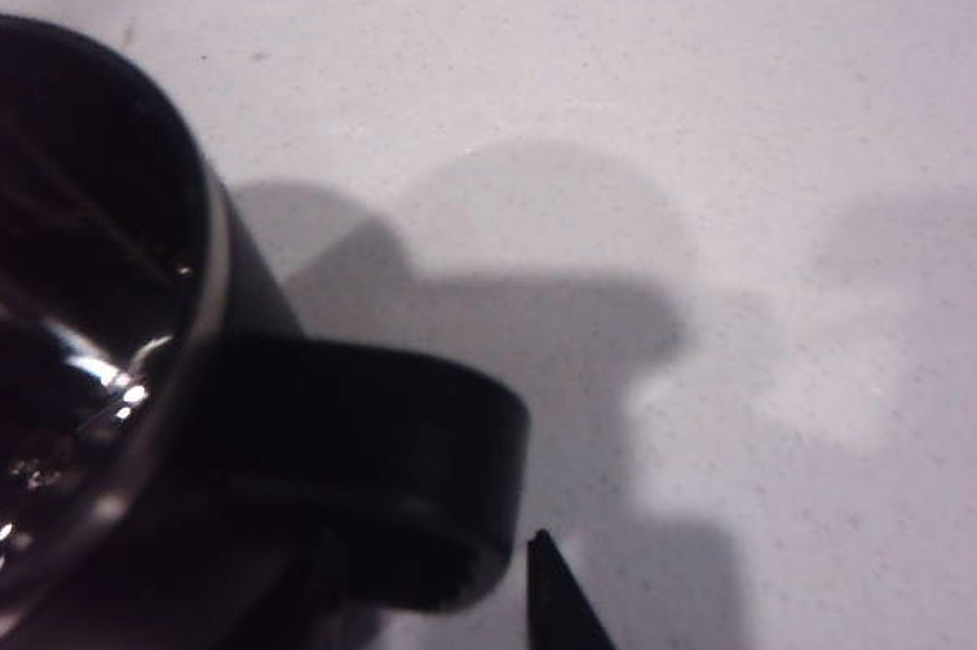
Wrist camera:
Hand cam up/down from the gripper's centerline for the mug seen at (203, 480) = up
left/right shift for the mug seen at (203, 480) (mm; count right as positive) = -22
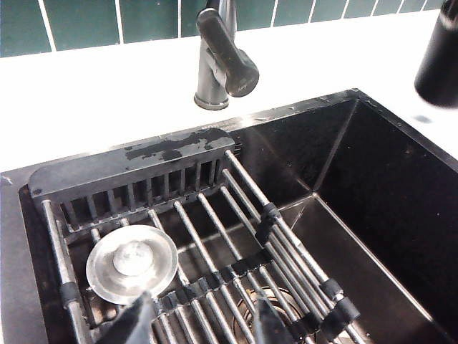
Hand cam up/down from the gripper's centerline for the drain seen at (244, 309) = down
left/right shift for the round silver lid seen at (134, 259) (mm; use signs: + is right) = -90
